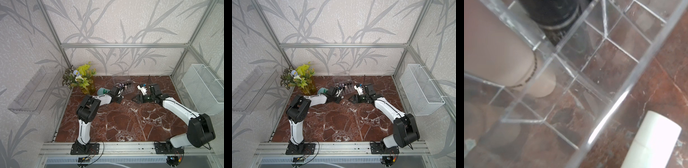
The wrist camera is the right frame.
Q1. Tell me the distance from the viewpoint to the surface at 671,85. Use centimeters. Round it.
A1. 10

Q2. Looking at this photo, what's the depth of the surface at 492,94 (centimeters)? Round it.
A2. 12

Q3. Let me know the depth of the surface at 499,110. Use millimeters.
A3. 116

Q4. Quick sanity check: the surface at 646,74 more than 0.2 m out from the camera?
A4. no

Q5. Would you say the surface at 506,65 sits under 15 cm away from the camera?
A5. yes

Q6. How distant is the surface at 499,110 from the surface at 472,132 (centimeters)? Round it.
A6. 2

